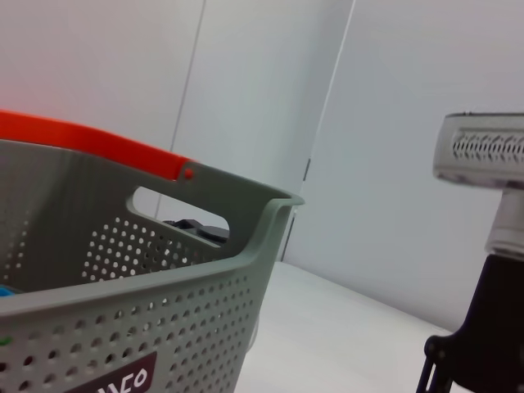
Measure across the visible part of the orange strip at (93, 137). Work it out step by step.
Physical size ≈ 2.4 cm
Edge pixels: (90, 153), (96, 128)
Size in pixels = √((96 − 90)² + (153 − 128)²) = 26 px
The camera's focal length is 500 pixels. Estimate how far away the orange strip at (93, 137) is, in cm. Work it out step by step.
Depth = focal length × physical size / size in pixels = 500 × 2.4 / 26 = 46.2 cm
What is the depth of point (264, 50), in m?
0.724
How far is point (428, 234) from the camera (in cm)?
85.8
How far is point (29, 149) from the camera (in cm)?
43.5
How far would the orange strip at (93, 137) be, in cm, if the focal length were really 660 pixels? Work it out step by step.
Depth = focal length × physical size / size in pixels = 660 × 2.4 / 26 = 60.9 cm
